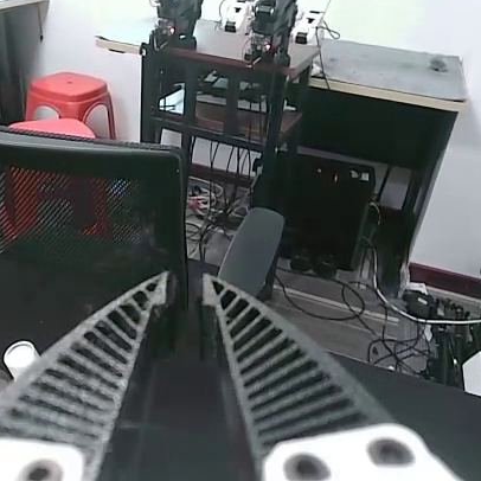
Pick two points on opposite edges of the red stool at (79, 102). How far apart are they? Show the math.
Actual size ≈ 29.1 cm
Endpoints: (30, 90), (113, 111)
Size in the image = √((113 − 30)² + (111 − 90)²) = 86 px
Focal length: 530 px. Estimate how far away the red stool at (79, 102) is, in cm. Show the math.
Depth = focal length × actual size ÷ size in the image = 530 × 29.1 ÷ 86 = 179.3 cm
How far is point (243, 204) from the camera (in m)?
1.818
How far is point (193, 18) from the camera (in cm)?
119.0
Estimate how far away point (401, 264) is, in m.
1.656
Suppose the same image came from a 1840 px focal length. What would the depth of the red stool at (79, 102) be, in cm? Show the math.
Depth = focal length × actual size ÷ size in the image = 1840 × 29.1 ÷ 86 = 622.6 cm
